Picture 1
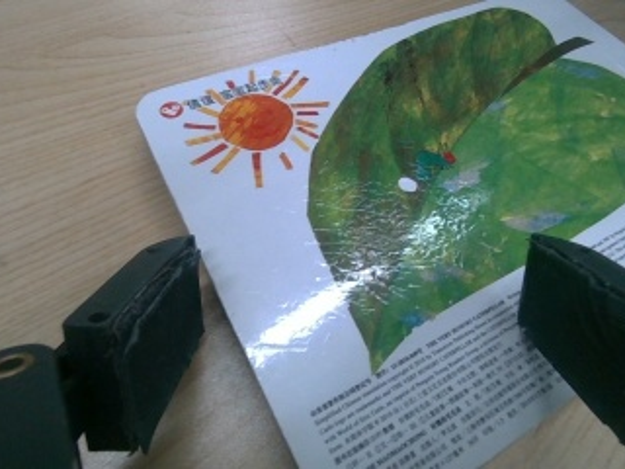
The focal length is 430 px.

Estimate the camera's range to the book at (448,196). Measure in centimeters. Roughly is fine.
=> 12 centimetres
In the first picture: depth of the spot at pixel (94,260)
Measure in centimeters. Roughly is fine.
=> 11 centimetres
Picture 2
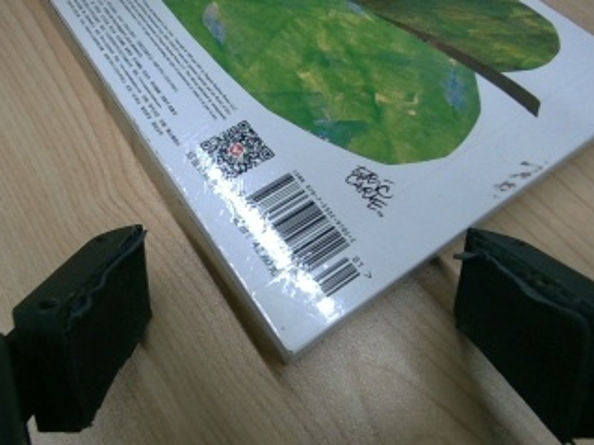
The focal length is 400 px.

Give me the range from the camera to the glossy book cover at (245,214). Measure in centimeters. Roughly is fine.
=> 10 centimetres
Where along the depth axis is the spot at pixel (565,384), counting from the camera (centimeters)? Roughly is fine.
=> 6 centimetres
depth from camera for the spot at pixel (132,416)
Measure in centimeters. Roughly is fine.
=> 9 centimetres
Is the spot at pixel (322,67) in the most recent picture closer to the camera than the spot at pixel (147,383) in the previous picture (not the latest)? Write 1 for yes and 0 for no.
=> 0
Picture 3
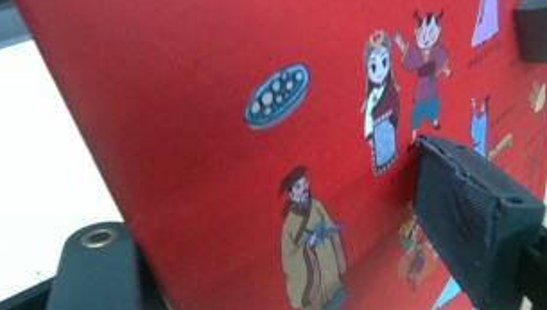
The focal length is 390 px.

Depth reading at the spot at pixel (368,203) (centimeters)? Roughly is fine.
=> 9 centimetres
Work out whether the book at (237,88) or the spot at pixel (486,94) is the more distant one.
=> the spot at pixel (486,94)
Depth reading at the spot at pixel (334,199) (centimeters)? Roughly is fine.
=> 8 centimetres
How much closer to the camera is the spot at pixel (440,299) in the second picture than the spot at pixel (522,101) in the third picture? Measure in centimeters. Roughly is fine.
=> 4 centimetres
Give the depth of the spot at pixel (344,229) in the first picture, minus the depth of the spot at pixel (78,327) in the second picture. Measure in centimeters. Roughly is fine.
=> 5 centimetres
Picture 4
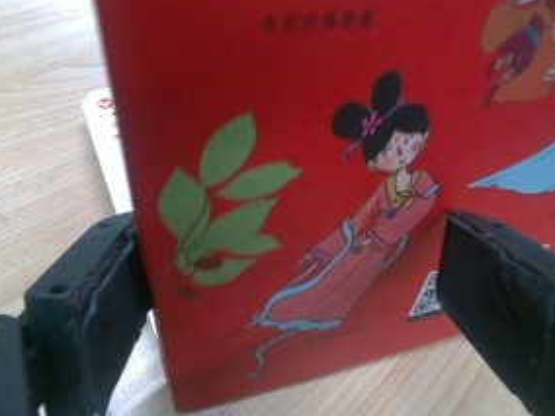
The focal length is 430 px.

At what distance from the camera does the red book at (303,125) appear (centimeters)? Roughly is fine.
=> 7 centimetres
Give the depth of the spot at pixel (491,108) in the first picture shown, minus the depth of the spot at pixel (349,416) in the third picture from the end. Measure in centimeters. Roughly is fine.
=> 4 centimetres
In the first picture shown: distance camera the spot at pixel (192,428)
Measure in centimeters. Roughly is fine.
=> 9 centimetres
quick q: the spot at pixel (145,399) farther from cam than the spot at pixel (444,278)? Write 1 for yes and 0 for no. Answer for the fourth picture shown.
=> 1
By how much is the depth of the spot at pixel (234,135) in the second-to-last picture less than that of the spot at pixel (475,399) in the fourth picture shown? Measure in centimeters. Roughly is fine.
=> 9 centimetres
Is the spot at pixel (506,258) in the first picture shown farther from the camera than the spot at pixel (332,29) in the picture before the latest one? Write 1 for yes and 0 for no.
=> 1
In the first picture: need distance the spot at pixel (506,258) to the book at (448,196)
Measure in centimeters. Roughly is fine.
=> 2 centimetres
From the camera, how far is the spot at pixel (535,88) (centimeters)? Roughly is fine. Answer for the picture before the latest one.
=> 15 centimetres
